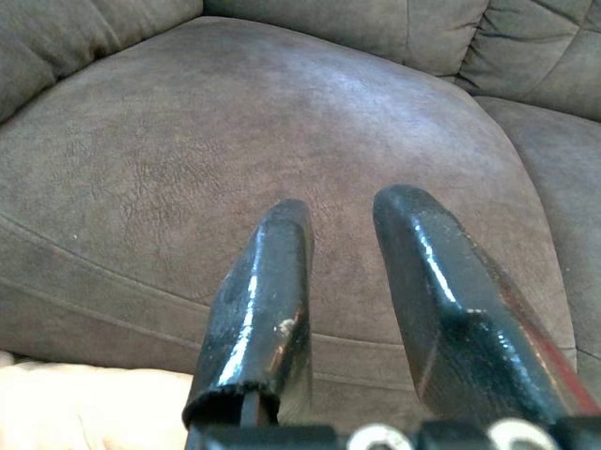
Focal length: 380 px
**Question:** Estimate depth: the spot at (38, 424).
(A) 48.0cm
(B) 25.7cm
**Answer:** B

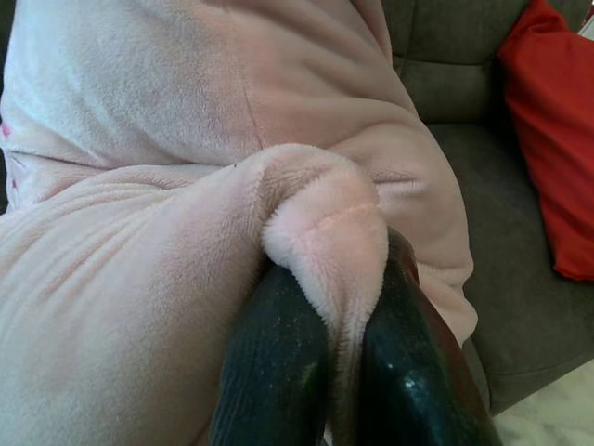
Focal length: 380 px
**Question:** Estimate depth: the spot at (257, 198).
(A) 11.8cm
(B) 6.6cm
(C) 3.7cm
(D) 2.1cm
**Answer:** B

